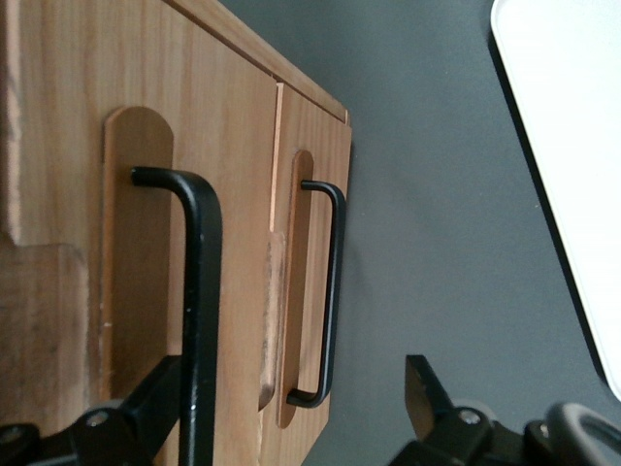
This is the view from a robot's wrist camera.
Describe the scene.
A light wooden cabinet with two black handles on wooden backing strips fills the left side. Beside it is a plain grey surface, with a flat white object with a rounded corner on the right. Black gripper parts show along the bottom edge.
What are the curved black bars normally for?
They are handles for pulling something open.
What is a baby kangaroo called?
A joey
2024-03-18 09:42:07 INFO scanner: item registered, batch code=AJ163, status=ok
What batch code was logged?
The logged batch code is AJ163.
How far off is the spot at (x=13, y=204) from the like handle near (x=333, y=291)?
20.2 cm
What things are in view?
Wooden cabinet, two black handles, flat white object, gripper parts
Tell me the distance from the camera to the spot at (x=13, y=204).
10.2 cm
